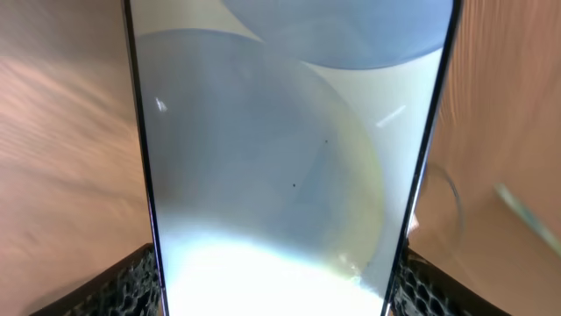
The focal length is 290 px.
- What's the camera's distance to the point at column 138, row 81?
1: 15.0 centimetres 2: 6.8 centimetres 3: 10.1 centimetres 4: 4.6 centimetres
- 2: 6.8 centimetres
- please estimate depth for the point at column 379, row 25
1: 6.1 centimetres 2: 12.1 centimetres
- 1: 6.1 centimetres
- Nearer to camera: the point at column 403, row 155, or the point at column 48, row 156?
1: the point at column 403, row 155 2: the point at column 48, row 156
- 1: the point at column 403, row 155
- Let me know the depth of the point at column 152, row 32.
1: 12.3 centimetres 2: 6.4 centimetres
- 2: 6.4 centimetres
